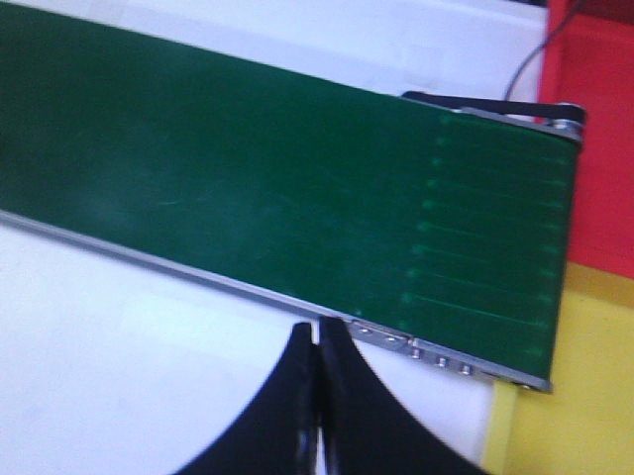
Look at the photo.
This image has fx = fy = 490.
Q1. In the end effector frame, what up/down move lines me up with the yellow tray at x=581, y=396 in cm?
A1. 15.0 cm down

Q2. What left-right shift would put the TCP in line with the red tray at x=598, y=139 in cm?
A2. 21.8 cm to the right

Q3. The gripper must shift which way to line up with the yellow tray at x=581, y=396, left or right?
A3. right

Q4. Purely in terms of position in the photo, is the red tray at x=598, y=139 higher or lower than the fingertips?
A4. higher

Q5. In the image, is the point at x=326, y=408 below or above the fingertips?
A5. below

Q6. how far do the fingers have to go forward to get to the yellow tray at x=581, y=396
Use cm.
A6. 17.0 cm

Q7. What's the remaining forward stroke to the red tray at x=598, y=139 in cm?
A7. 28.9 cm

